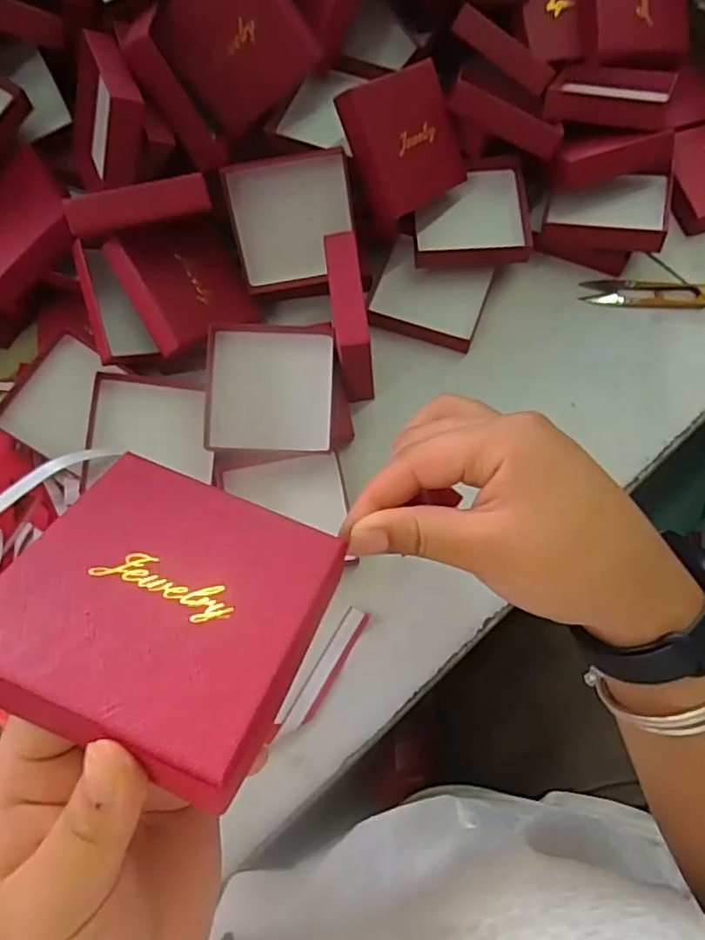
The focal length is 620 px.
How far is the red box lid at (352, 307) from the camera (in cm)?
46.3
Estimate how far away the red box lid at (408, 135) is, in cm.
46.2
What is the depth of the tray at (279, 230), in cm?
47.9
